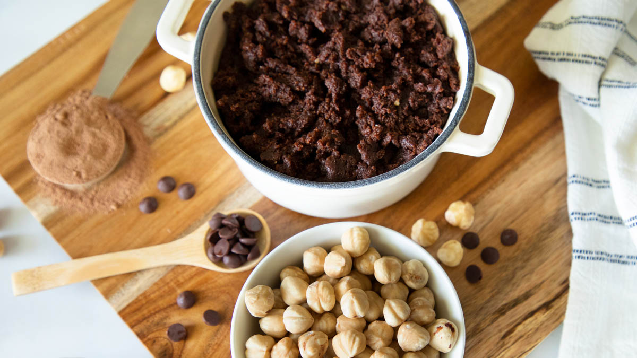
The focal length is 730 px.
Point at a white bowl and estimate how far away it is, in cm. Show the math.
Pixel: (333, 239)
Opposite edges: (245, 281), (446, 273)
Size in pixels = √((446 - 245)² + (281 - 273)²) = 201 px
Real size ≈ 9.6 cm
Distance from the camera = focal length × real size / size in pixels = 730 × 9.6 / 201 = 34.9 cm
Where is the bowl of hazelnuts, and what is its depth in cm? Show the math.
Pixel: (348, 300)
Opposite edges: (238, 300), (457, 298)
Size in pixels = √((457 - 238)² + (300 - 298)²) = 219 px
Real size ≈ 10.2 cm
Distance from the camera = focal length × real size / size in pixels = 730 × 10.2 / 219 = 34.0 cm
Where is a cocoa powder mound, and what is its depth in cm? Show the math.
Pixel: (121, 173)
Opposite edges: (88, 212), (123, 107)
Size in pixels = √((123 - 88)² + (212 - 107)²) = 111 px
Real size ≈ 5.9 cm
Distance from the camera = focal length × real size / size in pixels = 730 × 5.9 / 111 = 38.8 cm
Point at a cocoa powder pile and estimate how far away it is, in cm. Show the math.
Pixel: (88, 154)
Opposite edges: (46, 110), (130, 195)
Size in pixels = √((130 - 46)² + (195 - 110)²) = 120 px
Real size ≈ 6.4 cm
Distance from the camera = focal length × real size / size in pixels = 730 × 6.4 / 120 = 38.9 cm
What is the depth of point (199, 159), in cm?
39.9
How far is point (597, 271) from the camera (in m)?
0.375
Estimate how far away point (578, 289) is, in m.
0.371
